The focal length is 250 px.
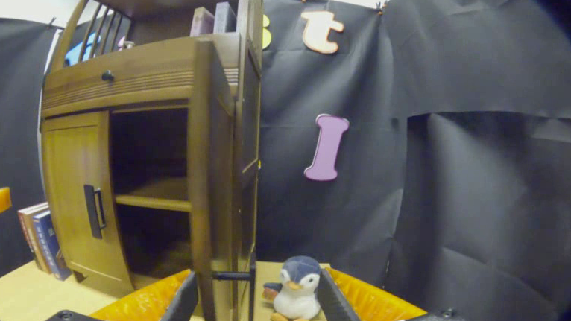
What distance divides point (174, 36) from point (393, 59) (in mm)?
956

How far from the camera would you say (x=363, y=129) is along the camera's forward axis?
0.98 meters

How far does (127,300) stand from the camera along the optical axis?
8.1 cm

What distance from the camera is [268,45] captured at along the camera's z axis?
92.0 centimetres

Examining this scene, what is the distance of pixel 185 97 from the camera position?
0.39 metres

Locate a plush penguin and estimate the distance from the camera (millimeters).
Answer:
(294, 291), 486 millimeters

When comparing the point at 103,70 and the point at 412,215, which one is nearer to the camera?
the point at 103,70

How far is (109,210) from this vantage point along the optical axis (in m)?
0.42

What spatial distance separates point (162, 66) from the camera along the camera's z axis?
0.39 m

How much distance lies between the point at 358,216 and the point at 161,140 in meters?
0.88

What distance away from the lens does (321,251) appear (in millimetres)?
991

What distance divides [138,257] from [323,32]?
126.7 centimetres

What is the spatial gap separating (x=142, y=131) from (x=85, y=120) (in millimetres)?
375

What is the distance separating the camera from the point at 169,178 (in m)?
0.66

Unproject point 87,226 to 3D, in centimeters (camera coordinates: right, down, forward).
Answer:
(-49.6, 18.0, 42.2)

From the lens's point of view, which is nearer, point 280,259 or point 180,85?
point 180,85

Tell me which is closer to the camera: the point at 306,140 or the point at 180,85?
the point at 180,85

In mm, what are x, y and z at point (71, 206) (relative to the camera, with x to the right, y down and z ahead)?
(-547, 121, 413)
